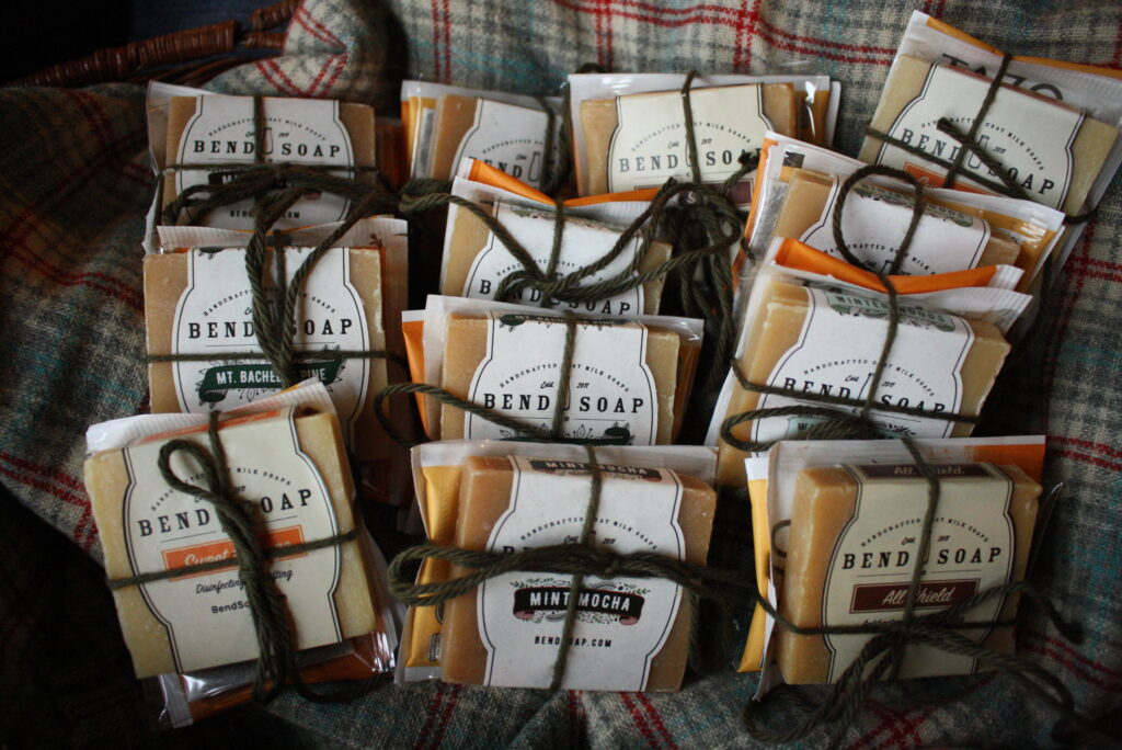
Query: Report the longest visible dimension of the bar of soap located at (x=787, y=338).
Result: About 86 millimeters
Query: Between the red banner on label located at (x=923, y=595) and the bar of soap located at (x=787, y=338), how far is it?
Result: About 93 millimeters
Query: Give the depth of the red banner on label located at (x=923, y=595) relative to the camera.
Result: About 383 millimeters
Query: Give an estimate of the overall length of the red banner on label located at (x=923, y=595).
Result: About 41 millimeters
